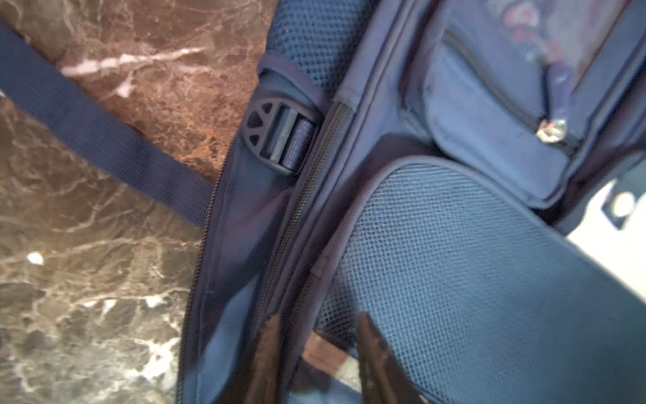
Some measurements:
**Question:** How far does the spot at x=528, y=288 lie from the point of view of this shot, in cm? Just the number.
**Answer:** 14.1

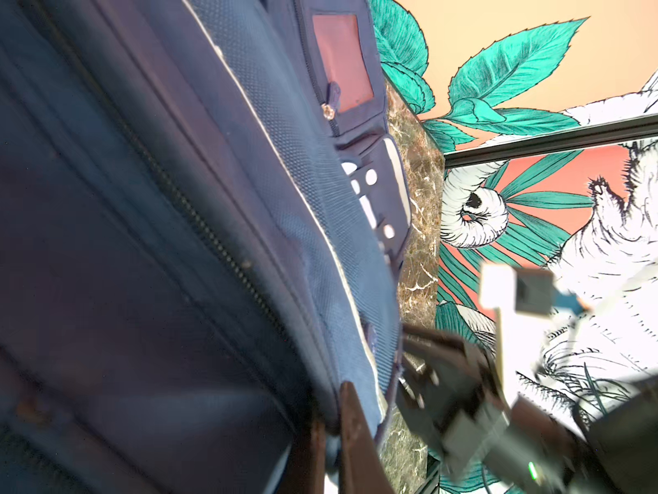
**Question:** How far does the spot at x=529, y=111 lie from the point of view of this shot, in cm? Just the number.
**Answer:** 57.1

